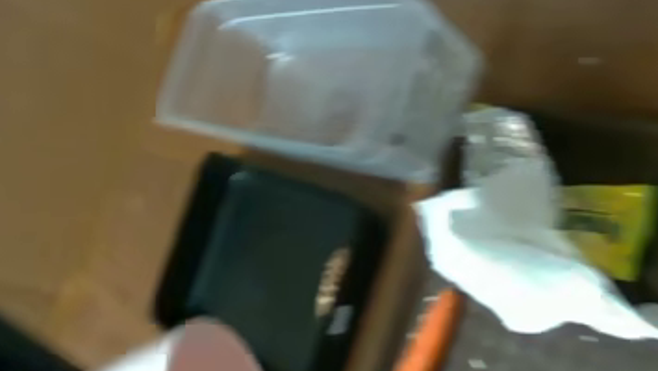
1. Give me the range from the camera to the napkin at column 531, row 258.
33.5 cm
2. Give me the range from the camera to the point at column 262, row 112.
67.2 cm
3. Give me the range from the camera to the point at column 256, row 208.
62.3 cm
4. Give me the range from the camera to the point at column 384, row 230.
46.7 cm
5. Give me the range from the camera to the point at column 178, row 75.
63.0 cm
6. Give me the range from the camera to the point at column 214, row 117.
65.2 cm
